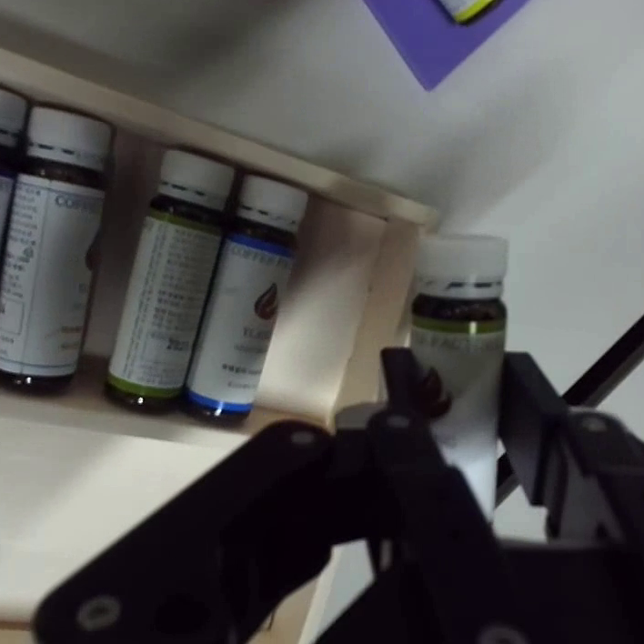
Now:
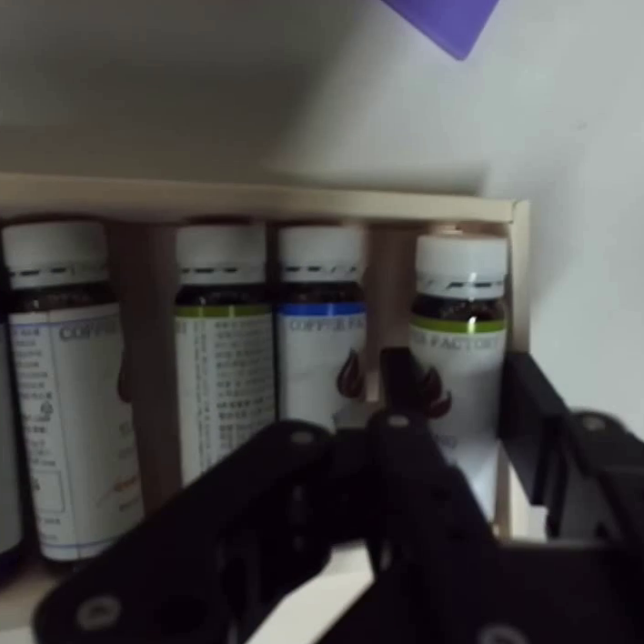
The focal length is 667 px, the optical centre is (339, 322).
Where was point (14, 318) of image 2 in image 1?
[22, 177]
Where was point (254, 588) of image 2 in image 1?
on the gripper
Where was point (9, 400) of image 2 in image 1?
[0, 238]
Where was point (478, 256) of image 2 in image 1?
moved
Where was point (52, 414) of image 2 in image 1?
[31, 258]
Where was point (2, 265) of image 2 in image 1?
[25, 134]
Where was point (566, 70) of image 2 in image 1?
[508, 123]
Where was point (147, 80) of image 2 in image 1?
[177, 27]
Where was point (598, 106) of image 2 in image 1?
[526, 160]
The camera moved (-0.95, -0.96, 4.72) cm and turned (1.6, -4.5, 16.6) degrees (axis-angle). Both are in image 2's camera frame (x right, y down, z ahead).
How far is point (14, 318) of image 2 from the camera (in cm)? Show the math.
In image 1: (22, 177)
Lens distortion: small
With the camera's turn undone = (22, 177) rotated by (-1.6, 4.5, -16.6) degrees = (60, 286)
Parallax in x = 60 - 14 = 46 px
Pixels from centre = 60 - 339 = -279 px
Depth = (focal length * move right - pixels from centre * move ahead) / parallax = (667 * (-0.95) - (-279) * 4.72) / 46 = (-633.65 - (-1316.88)) / 46 = 683.23 / 46 = 14.9 cm
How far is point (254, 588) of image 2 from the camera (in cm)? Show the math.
In image 1: it moves with the camera, so can't triangulate
Estimated depth: about 10.9 cm
